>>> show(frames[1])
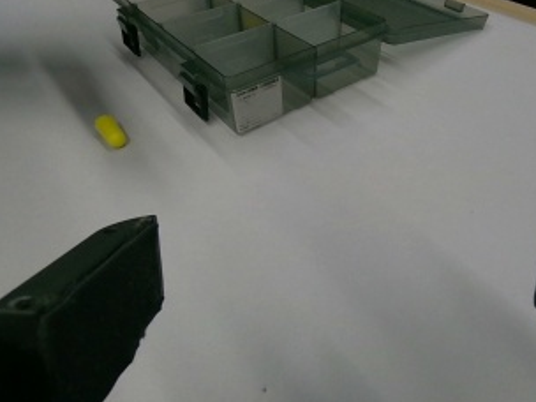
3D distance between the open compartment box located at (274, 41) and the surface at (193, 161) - 10.9cm
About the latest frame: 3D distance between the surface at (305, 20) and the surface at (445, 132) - 13.3cm
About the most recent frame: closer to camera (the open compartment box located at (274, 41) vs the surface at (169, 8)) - the open compartment box located at (274, 41)
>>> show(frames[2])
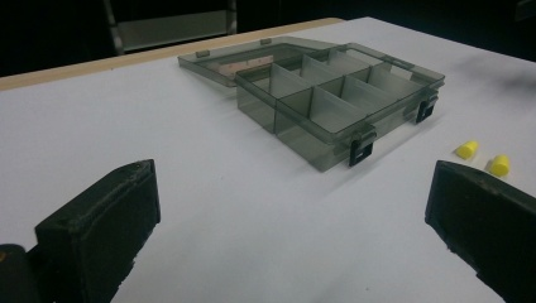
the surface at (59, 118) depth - 27.4cm
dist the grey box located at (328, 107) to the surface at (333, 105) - 0.6cm
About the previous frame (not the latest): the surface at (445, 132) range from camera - 23.7cm
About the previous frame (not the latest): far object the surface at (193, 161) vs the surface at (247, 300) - the surface at (193, 161)
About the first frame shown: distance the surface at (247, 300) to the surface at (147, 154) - 12.4cm
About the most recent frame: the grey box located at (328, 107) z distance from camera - 25.9cm
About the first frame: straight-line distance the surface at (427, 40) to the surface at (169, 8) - 22.0cm
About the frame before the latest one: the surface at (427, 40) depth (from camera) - 32.3cm
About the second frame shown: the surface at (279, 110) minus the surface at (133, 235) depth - 16.9cm
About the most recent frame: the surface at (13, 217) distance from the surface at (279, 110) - 20.7cm
